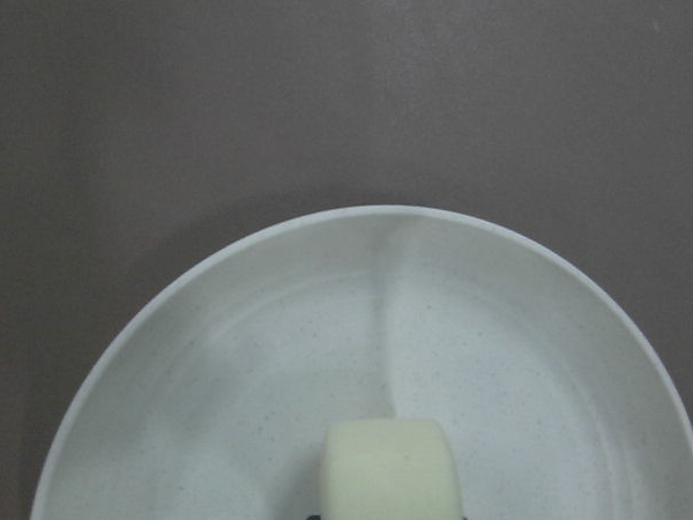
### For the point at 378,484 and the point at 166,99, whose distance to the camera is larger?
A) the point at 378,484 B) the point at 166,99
B) the point at 166,99

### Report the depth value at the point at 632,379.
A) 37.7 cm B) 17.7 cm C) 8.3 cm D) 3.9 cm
B) 17.7 cm

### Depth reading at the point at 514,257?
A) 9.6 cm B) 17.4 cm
B) 17.4 cm

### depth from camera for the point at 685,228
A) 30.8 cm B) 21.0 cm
B) 21.0 cm

